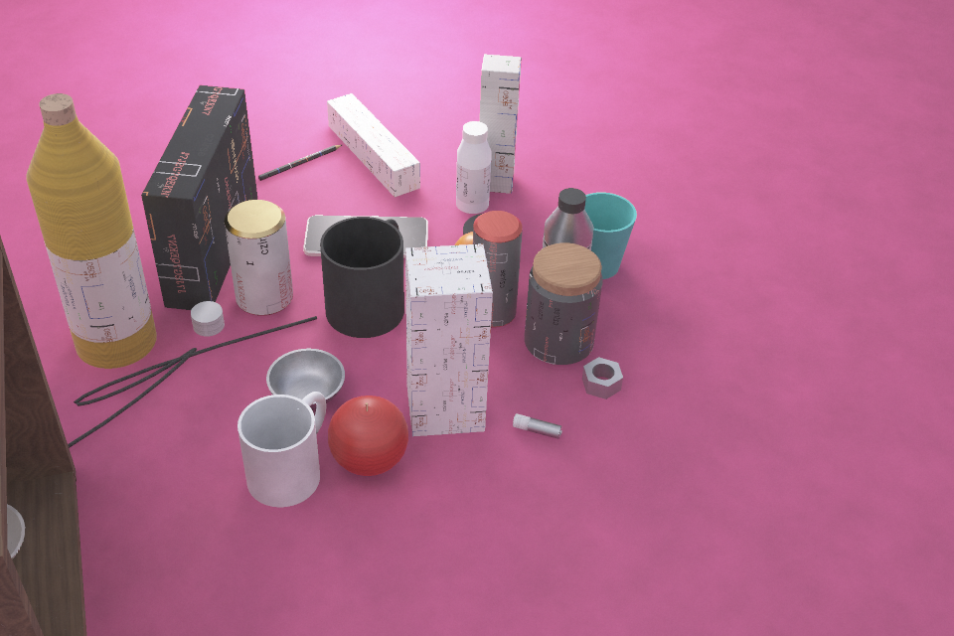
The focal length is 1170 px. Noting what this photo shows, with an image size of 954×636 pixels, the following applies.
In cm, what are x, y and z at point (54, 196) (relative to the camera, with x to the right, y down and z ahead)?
(-40.1, -11.5, 111.2)

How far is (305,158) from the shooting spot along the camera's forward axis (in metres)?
1.549

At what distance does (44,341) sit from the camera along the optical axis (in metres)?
1.299

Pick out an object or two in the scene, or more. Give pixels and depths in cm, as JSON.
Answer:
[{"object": "can", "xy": [259, 256], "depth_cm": 127.5}, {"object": "pencil", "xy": [298, 162], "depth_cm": 154.4}]

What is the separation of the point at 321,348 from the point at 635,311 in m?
0.365

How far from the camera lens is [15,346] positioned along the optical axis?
1024mm

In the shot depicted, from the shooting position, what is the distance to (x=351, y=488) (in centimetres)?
116.5

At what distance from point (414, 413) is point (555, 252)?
230mm

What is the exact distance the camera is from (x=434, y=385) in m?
1.165

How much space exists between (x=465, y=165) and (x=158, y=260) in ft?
1.272

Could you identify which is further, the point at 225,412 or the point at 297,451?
the point at 225,412

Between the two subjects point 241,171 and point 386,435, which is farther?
point 241,171

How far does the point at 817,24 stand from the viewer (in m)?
1.864

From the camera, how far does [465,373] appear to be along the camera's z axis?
45.63 inches

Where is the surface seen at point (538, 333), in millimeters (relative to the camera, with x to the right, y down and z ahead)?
(66, 17, 1272)

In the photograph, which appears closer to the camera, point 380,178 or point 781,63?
point 380,178

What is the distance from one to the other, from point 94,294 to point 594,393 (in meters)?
0.532

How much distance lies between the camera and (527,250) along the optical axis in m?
1.438
